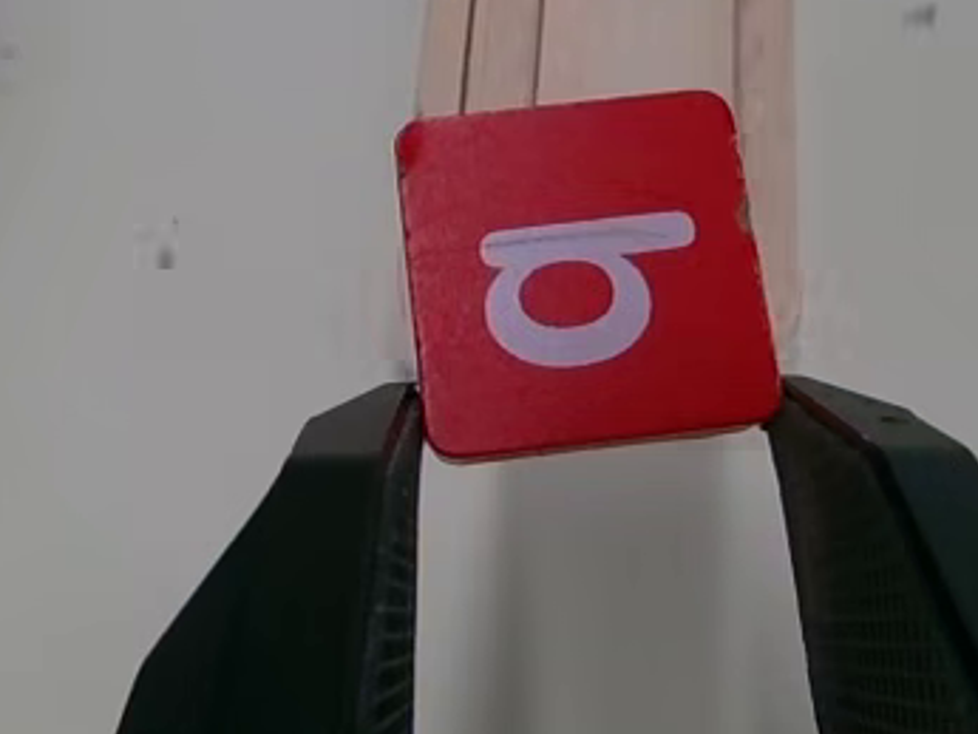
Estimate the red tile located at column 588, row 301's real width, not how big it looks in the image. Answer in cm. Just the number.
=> 3.1
